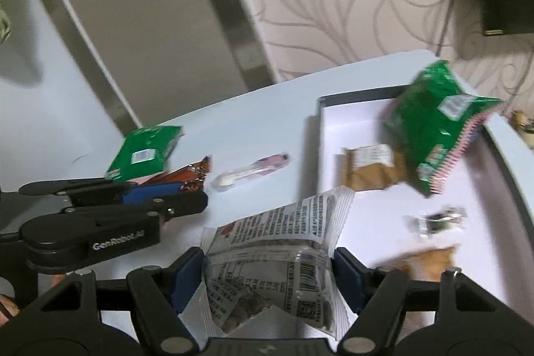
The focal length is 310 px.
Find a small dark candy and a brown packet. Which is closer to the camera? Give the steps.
Small dark candy: pixel (439, 220), depth ≈ 22.2 cm
Brown packet: pixel (372, 165), depth ≈ 26.1 cm
Depths: 22.2 < 26.1
Answer: small dark candy
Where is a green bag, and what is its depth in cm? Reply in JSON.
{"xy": [433, 129], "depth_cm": 22.8}
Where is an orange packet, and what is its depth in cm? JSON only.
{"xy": [430, 265], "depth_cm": 16.7}
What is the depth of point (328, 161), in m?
0.325
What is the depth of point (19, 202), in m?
0.156
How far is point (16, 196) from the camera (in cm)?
16.4
